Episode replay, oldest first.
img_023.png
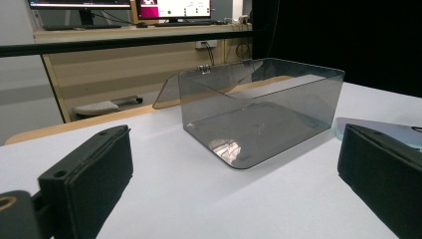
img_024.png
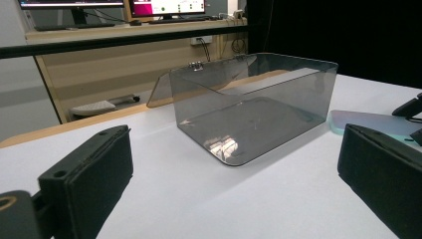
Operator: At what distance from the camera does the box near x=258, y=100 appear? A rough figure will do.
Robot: 25cm.
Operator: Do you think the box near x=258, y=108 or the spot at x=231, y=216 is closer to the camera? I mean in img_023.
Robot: The spot at x=231, y=216.
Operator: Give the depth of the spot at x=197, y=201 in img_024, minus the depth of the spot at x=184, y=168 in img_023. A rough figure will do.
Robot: -6cm.
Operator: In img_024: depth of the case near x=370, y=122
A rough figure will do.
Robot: 36cm.
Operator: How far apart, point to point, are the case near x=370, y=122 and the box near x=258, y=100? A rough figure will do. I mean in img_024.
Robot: 24cm.
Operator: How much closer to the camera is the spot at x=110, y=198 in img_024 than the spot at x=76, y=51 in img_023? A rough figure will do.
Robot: 87cm.
